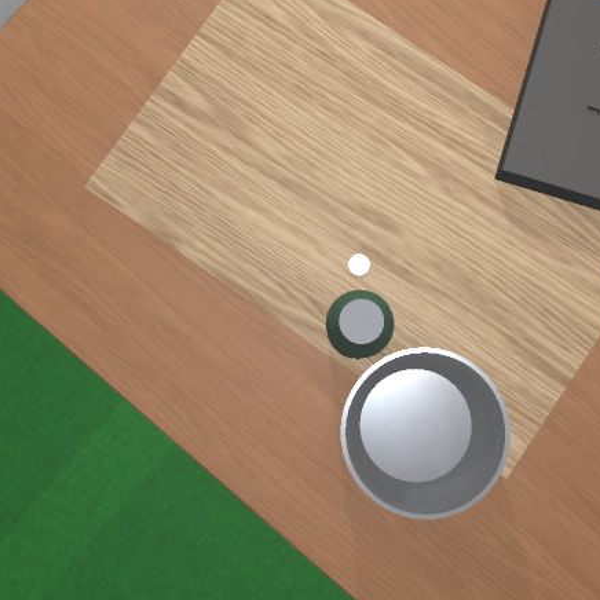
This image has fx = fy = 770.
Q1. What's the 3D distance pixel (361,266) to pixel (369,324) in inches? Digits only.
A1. 4.8

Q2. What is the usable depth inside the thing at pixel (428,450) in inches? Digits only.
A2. 2.6

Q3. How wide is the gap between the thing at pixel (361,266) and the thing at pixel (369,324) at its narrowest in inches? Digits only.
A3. 0.7

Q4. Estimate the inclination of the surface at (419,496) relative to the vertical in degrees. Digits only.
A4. 15

